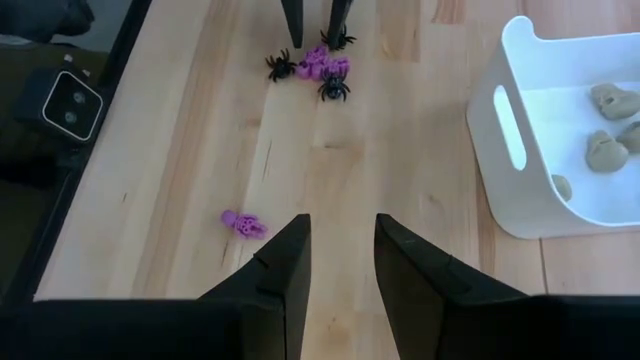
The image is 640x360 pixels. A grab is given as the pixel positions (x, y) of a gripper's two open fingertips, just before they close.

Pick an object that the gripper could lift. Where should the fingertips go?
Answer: [[240, 251], [248, 200]]

